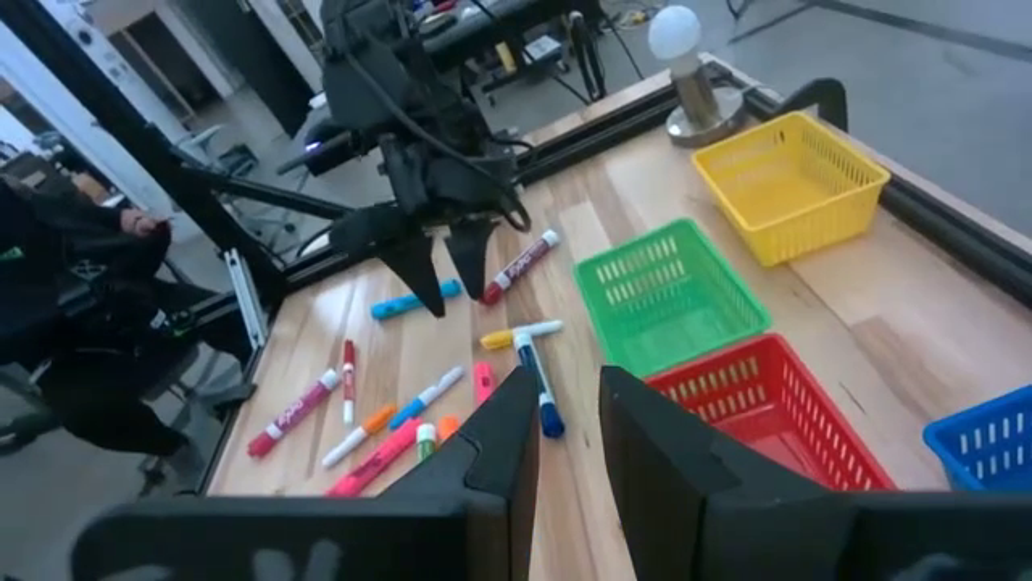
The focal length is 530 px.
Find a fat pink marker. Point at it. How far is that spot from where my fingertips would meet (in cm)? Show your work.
Where the fingertips would meet: at (568, 382), depth ≈ 10.9 cm
Fat pink marker: at (545, 242), depth ≈ 60.9 cm
Ahead = object depth − fingertip depth = 60.9 − 10.9 = 50.0 cm
Right of the fingertips ≈ 2.2 cm
Down from the fingertips ≈ -7.7 cm
Distance = √(ahead² + right² + down²) = √(50.0² + 2.2² + (-7.7)²) = 50.6 cm
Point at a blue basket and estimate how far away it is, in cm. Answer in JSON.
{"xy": [979, 441], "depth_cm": 26.4}
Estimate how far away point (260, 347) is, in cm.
73.5
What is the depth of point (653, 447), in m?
0.073
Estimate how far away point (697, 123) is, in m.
0.650
